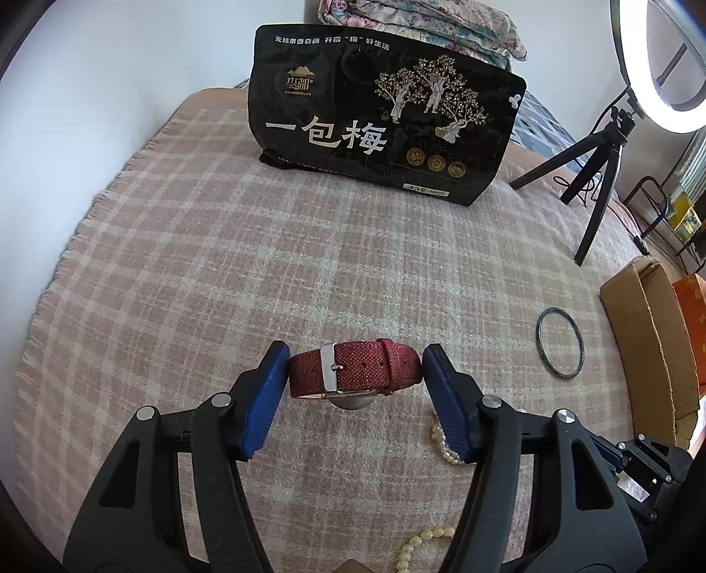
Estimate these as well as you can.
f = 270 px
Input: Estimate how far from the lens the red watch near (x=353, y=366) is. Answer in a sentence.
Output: Along the camera's viewing axis, the red watch near (x=353, y=366) is 3.8 inches out.
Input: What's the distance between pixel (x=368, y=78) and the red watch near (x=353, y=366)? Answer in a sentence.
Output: The red watch near (x=353, y=366) lies at a distance from pixel (x=368, y=78) of about 8.3 inches.
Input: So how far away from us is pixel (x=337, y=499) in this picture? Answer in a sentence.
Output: The range from the camera to pixel (x=337, y=499) is 4.6 inches.
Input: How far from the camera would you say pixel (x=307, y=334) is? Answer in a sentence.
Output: From the viewpoint of this photo, pixel (x=307, y=334) is 6.7 inches away.
